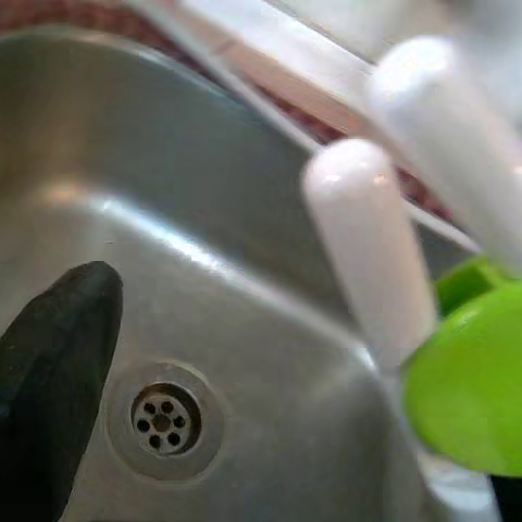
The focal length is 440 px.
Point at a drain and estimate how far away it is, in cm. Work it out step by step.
Position in the image: (166, 418)
Opposite edges: (165, 383), (165, 454)
Span in pixels = 454 - 383 = 71 px
Physical span ~ 4.8 cm
Distance = focal length * physical span / span in pixels = 440 * 4.8 / 71 = 29.7 cm
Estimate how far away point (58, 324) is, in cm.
7.3
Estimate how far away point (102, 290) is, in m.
0.09
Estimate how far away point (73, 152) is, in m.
0.34
